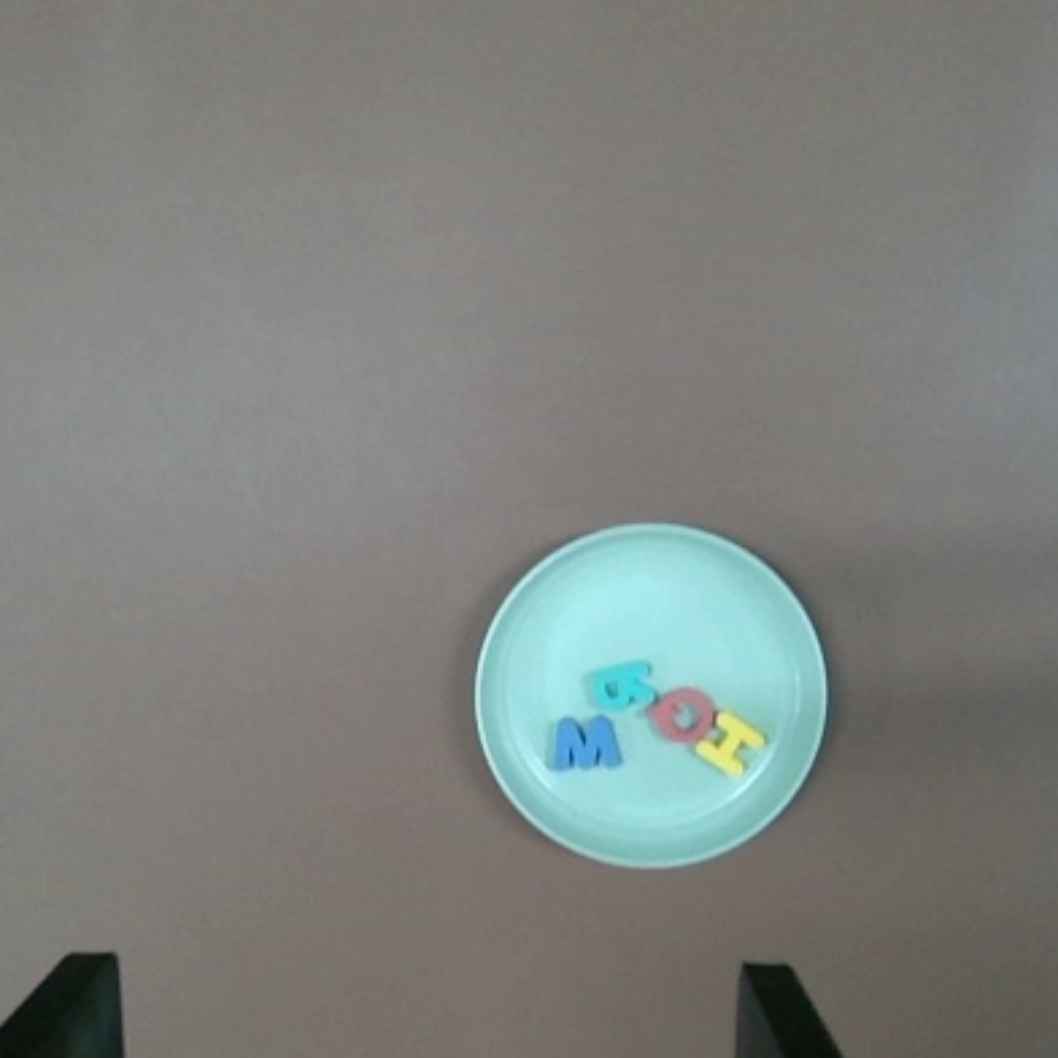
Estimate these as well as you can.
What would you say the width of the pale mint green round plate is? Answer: 20.0 cm wide.
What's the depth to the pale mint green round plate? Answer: 61.2 cm or so.
